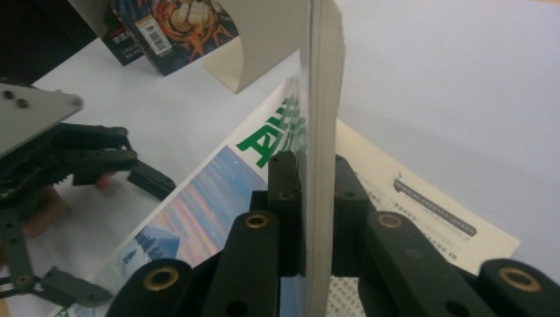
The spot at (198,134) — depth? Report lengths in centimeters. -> Approx. 28.3 cm
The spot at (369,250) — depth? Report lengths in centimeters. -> Approx. 7.0 cm
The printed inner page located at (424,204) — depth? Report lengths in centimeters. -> Approx. 19.3 cm
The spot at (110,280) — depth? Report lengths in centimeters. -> Approx. 22.0 cm
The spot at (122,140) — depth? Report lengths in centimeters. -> Approx. 24.0 cm
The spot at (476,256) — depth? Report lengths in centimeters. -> Approx. 17.0 cm
